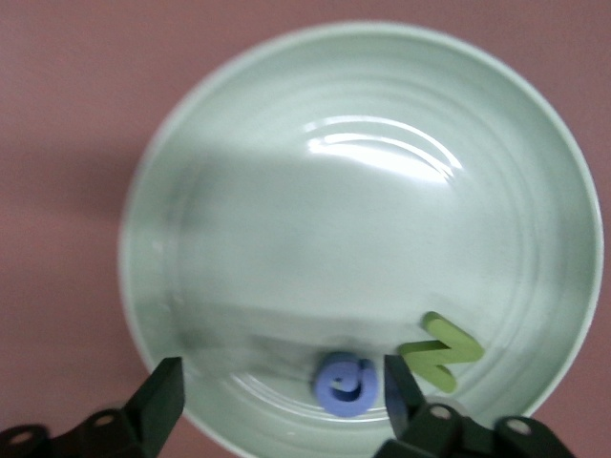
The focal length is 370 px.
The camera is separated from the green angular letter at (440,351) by seventeen centimetres.
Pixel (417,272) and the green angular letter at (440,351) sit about four centimetres from each other.
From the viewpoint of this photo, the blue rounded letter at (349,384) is seventeen centimetres away.
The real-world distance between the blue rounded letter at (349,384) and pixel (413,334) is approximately four centimetres.
